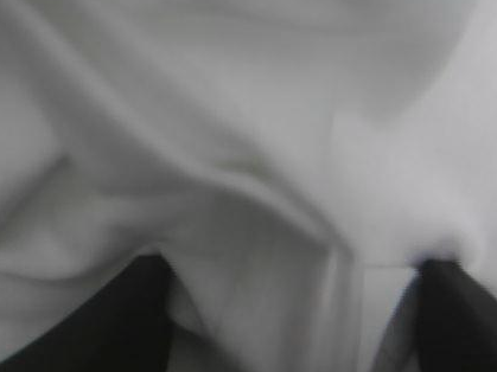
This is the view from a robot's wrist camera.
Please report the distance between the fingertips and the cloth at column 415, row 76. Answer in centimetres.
That's about 5 cm.
